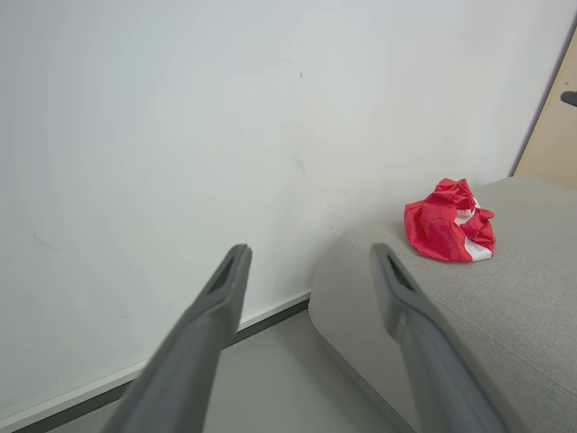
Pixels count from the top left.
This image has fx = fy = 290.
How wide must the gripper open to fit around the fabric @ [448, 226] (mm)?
148
